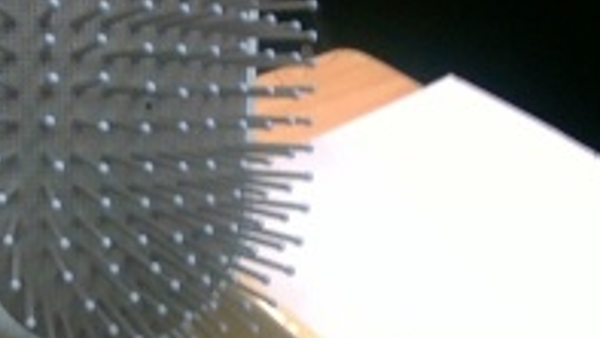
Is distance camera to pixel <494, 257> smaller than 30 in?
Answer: Yes
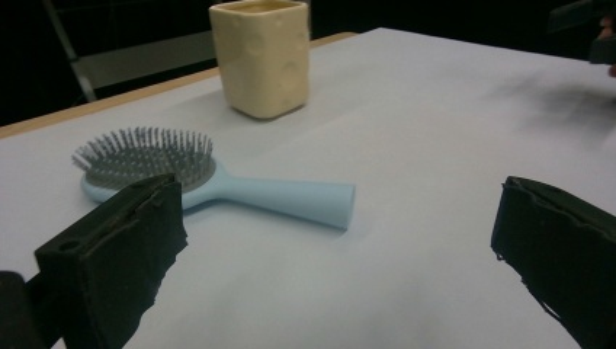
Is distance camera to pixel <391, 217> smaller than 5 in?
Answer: No
